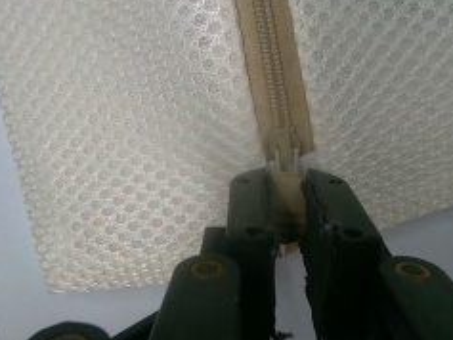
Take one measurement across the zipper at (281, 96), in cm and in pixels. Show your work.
True size ≈ 1.3 cm
Edge pixels: (254, 101), (305, 92)
Apparent size = sqrt((305 - 254)^2 + (101 - 92)^2) = 52 px
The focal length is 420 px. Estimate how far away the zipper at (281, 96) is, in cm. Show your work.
Distance = focal length * true size / apparent size = 420 * 1.3 / 52 = 10.5 cm
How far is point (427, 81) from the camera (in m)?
0.120
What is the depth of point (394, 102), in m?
0.121
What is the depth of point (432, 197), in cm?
12.8
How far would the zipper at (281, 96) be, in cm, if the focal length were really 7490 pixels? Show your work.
Distance = focal length * true size / apparent size = 7490 * 1.3 / 52 = 187.2 cm
